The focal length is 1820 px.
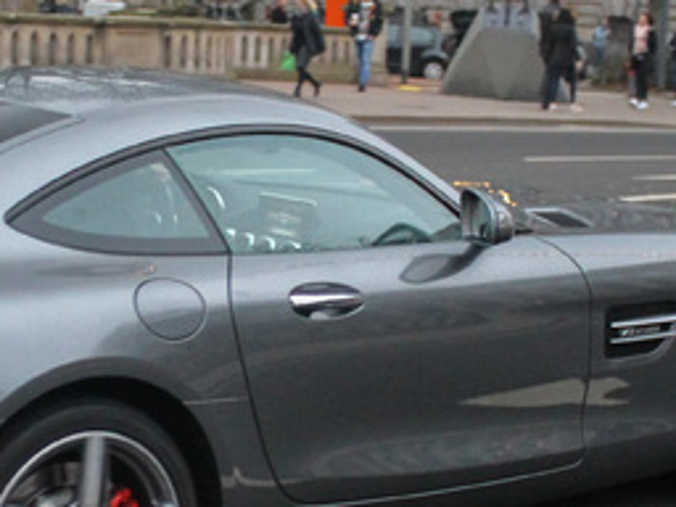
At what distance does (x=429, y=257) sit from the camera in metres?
5.14

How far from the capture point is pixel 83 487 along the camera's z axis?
421 cm

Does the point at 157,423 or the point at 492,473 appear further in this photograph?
the point at 492,473

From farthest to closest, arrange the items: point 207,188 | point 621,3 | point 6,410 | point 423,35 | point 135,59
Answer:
point 621,3 > point 423,35 > point 135,59 > point 207,188 > point 6,410

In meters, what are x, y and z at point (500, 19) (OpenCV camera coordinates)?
(3.22, -4.67, 37.34)

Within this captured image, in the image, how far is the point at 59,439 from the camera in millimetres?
4128

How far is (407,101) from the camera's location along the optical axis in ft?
106

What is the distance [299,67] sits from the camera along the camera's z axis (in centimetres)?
3111

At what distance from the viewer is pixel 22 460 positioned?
4.06 m

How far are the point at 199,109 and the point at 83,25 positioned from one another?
2470 centimetres

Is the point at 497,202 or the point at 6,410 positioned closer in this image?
the point at 6,410

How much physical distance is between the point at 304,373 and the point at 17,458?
36.1 inches

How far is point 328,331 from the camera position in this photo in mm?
4759

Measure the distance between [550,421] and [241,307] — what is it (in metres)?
1.24

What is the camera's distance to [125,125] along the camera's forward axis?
4.73 meters

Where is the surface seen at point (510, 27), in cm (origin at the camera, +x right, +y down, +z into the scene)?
(324, -427, 3538)

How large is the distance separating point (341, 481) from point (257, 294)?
1.89ft

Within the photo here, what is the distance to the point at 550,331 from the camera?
5.34 metres

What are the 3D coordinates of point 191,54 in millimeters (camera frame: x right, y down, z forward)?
(-2511, -3416, 31352)

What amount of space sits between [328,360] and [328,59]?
33988 mm

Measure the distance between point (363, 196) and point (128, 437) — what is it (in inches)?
47.7

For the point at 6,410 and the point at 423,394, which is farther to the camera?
the point at 423,394

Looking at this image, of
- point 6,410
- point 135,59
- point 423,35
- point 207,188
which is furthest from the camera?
point 423,35
